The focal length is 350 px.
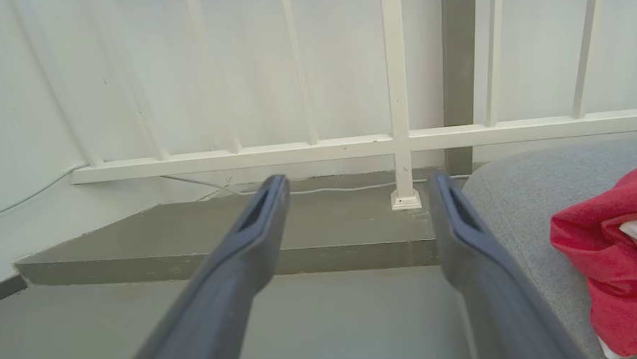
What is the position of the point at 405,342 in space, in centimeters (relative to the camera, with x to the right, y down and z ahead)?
(15.8, 29.1, 63.0)

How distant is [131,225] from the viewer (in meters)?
1.023

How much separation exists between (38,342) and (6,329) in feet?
0.413

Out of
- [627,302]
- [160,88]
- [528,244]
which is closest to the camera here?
[627,302]

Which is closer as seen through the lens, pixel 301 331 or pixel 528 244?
pixel 528 244

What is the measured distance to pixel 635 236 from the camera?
0.723 ft

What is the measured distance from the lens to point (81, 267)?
3.028ft

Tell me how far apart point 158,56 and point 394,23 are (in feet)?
2.292

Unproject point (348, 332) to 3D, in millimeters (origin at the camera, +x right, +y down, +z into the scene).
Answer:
(59, 289, 673)

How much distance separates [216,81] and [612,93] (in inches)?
41.63

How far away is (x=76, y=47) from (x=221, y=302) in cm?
104.7

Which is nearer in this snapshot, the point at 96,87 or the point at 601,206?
the point at 601,206

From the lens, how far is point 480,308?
7.2cm

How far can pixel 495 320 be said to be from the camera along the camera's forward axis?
66 mm

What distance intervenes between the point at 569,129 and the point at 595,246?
0.573 meters

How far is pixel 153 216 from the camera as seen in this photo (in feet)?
3.458

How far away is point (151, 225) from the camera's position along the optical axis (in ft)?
3.290

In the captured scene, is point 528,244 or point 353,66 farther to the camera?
point 353,66

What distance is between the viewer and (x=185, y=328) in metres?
0.067

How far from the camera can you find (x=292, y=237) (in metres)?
0.838

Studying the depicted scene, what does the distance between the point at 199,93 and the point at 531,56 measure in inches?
37.38

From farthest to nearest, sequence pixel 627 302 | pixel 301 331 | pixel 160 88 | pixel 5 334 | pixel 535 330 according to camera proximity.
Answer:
pixel 160 88 > pixel 5 334 > pixel 301 331 > pixel 627 302 > pixel 535 330

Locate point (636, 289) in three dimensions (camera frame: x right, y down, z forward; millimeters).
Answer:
(217, 76, 220)
